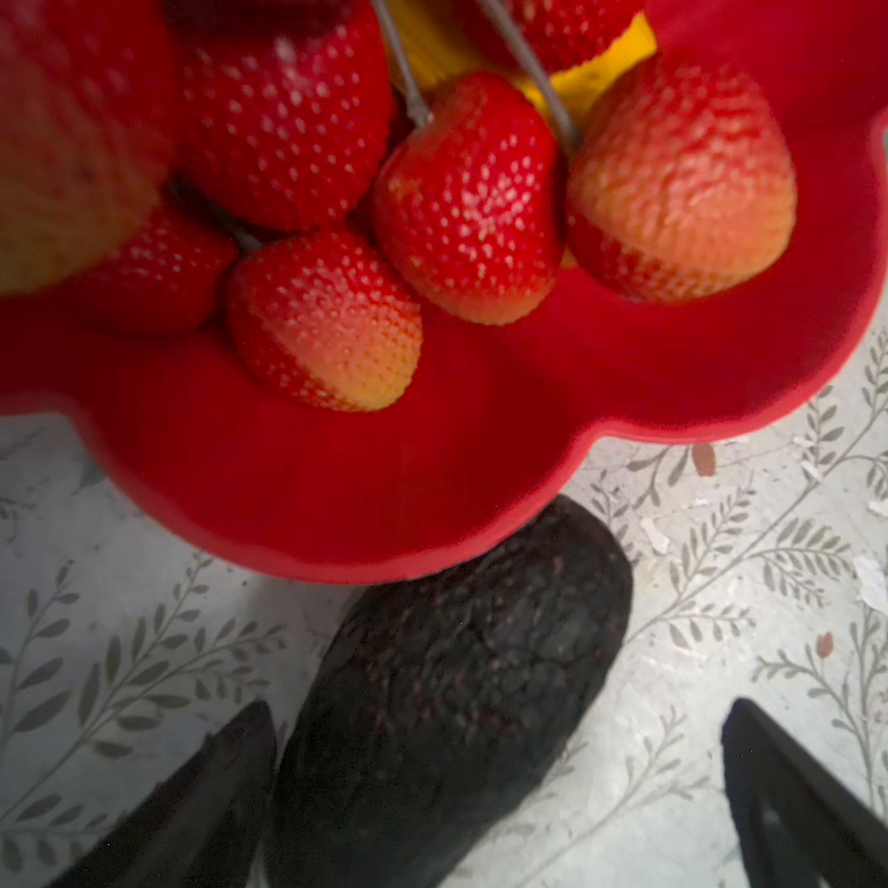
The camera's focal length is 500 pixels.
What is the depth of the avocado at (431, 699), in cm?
8.9
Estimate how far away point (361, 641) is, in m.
0.09
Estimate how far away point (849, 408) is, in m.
0.15
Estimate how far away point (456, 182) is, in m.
0.08
